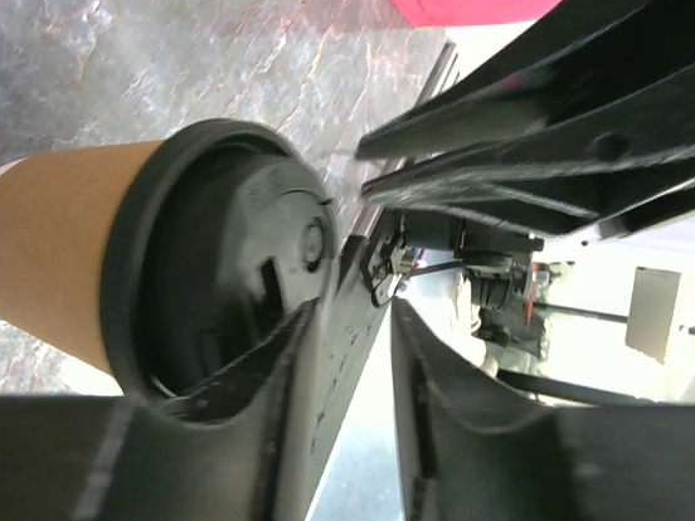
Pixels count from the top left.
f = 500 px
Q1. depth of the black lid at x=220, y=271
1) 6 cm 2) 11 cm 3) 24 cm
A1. 2) 11 cm

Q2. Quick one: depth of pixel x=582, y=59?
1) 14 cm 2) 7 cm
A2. 1) 14 cm

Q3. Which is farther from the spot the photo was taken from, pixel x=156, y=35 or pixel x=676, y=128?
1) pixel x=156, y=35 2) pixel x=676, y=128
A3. 1) pixel x=156, y=35

